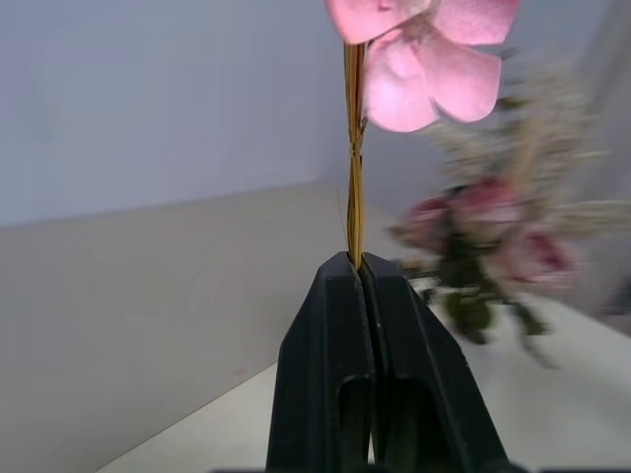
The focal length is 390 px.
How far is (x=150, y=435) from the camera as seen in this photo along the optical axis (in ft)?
1.048

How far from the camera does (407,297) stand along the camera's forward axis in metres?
0.076

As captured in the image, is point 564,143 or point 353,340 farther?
point 564,143

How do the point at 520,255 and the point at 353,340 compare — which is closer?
the point at 353,340

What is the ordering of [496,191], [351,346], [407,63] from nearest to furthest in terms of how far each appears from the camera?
[351,346] < [407,63] < [496,191]

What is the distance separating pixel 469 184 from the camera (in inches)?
8.77

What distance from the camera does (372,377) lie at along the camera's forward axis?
61mm

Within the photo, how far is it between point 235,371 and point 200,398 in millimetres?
47

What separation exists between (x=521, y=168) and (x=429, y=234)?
69 mm

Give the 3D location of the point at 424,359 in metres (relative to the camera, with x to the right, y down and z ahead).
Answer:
(0.018, 0.020, 0.064)

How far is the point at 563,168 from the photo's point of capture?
237mm

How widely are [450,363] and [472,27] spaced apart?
7.1 centimetres

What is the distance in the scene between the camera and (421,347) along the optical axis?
0.066m

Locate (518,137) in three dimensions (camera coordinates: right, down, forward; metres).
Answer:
(0.120, -0.061, 0.229)

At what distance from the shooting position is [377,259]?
8.9 cm

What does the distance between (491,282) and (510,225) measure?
0.036m

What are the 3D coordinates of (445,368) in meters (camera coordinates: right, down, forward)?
(0.021, 0.021, 0.064)

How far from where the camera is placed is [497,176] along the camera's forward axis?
22.4 cm

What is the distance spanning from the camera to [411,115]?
8.8 cm

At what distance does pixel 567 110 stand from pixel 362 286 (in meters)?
0.214

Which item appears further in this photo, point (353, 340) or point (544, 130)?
point (544, 130)

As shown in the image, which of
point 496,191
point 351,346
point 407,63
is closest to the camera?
point 351,346
